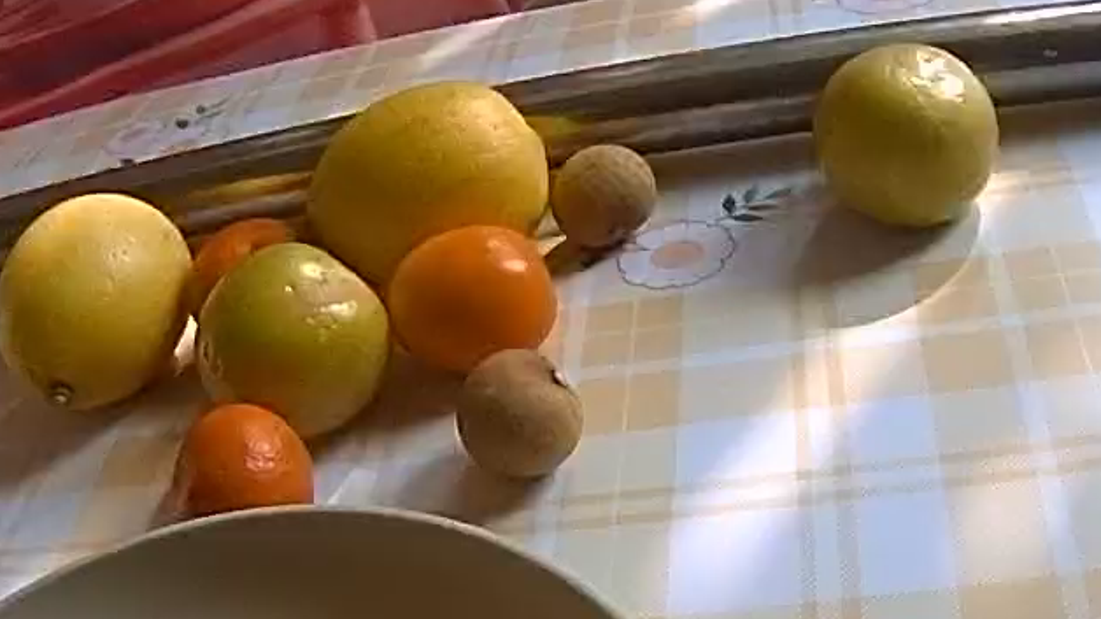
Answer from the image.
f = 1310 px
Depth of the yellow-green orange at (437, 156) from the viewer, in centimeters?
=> 32.2 centimeters.
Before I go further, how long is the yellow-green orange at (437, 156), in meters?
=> 0.063 meters.
